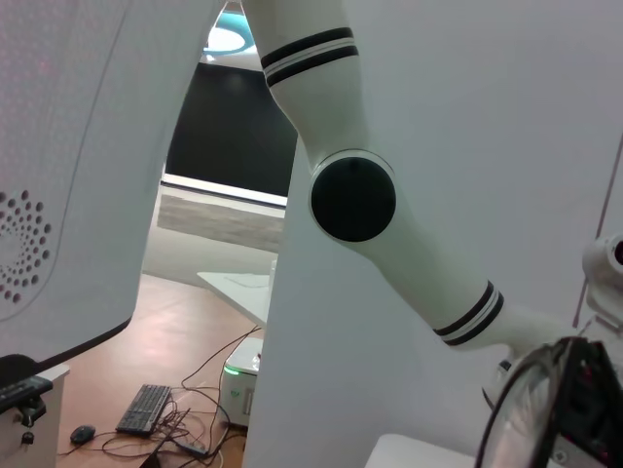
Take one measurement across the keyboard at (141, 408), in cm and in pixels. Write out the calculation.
True size ≈ 8.5 cm
Endpoints: (131, 403), (158, 417)
Apparent size = √((158 − 131)² + (417 − 403)²) = 30 px
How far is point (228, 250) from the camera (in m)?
2.164
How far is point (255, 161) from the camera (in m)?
2.441
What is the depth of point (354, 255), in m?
0.665
